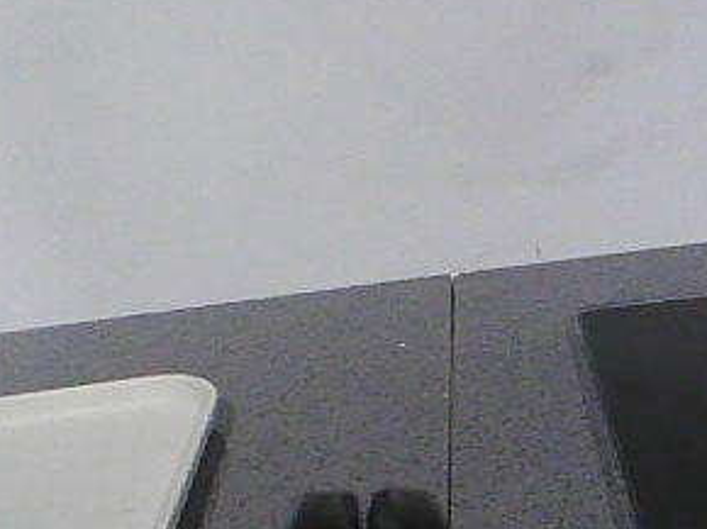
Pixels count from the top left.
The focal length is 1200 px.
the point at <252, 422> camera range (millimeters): 525
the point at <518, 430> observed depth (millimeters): 479
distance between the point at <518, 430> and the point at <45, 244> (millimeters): 337
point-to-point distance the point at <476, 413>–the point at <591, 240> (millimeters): 211
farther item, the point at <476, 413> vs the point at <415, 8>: point at <415, 8>
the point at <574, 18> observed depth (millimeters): 643
